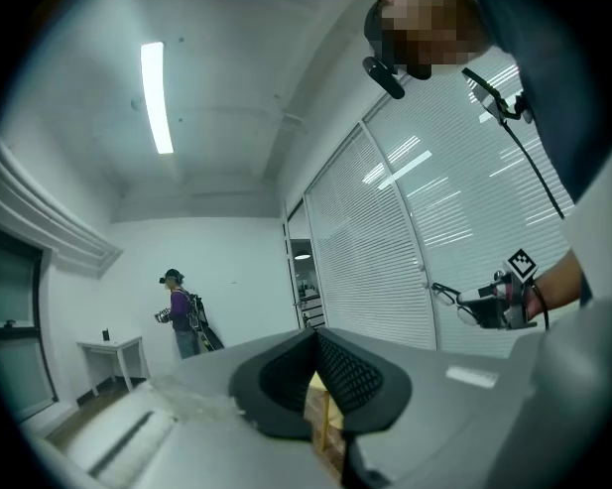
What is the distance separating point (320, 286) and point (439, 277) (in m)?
1.20

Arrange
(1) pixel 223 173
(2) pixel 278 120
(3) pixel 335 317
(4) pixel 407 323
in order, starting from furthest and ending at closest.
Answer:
(1) pixel 223 173 → (2) pixel 278 120 → (3) pixel 335 317 → (4) pixel 407 323

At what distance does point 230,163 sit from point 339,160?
2054mm

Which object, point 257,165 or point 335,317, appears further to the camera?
point 257,165

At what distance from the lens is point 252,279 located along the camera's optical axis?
2.22 metres

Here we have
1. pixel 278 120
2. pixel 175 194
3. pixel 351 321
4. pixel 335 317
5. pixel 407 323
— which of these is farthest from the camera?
pixel 175 194

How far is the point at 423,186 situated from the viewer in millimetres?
687

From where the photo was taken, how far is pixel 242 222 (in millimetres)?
2432

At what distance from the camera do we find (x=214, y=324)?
5.836 feet

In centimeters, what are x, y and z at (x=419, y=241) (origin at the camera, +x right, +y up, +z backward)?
(64.8, 2.1, -73.9)

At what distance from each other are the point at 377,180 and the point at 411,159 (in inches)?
10.71

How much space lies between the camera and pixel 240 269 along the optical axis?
2192 mm

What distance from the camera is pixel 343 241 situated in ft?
4.32

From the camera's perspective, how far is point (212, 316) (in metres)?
1.80

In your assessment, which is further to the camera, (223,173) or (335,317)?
(223,173)

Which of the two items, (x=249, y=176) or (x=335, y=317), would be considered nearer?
(x=335, y=317)

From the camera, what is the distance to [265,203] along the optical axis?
8.953 feet

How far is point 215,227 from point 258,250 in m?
0.80

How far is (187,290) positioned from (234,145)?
2300mm

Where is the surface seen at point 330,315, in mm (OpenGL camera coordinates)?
(267, -770, -1503)

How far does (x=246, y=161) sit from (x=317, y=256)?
2.13m

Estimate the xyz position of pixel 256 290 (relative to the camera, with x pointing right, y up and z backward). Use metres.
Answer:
(-0.767, -0.704, -2.192)

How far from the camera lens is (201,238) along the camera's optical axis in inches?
81.76
